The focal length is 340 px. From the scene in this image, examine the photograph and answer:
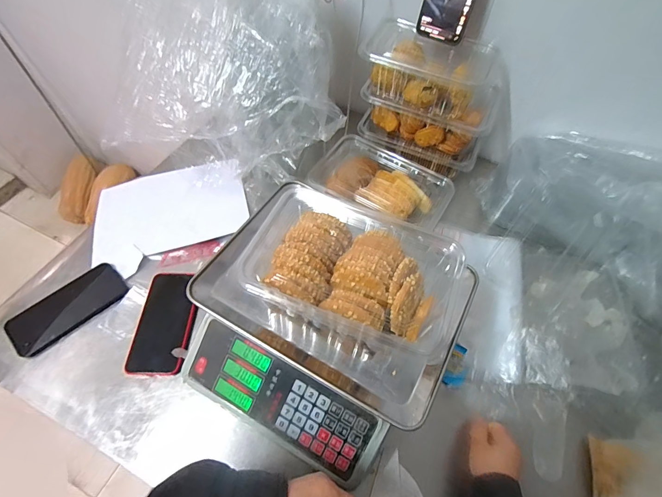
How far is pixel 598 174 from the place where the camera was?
1.891 feet

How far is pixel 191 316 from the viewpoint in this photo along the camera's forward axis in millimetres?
551

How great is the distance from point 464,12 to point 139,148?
147.8cm

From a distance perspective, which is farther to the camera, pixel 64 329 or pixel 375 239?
pixel 64 329

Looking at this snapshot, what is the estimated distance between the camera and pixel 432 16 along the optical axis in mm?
559

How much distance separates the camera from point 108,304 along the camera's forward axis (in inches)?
22.59

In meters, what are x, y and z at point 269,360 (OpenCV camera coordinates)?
(-0.077, 0.143, 0.447)

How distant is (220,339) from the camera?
0.468 meters

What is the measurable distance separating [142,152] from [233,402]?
4.810ft

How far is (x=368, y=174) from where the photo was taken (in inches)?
26.90

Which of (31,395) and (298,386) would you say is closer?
(298,386)

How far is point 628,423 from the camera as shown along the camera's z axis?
0.486 meters

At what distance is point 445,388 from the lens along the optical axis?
0.506 m

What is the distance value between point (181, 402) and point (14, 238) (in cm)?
159.7

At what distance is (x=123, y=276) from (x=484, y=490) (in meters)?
0.620

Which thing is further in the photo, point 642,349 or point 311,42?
point 642,349

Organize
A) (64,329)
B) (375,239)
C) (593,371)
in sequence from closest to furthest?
(375,239) → (593,371) → (64,329)

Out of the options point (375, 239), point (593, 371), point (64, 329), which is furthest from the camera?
point (64, 329)

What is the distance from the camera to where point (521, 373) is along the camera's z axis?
51.4 cm

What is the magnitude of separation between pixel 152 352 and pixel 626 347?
0.730 metres

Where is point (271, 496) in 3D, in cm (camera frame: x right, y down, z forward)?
(-5.0, 21.5, 30.1)

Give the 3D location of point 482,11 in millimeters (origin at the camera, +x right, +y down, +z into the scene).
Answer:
(251, -389, 551)

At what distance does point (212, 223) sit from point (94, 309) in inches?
9.39
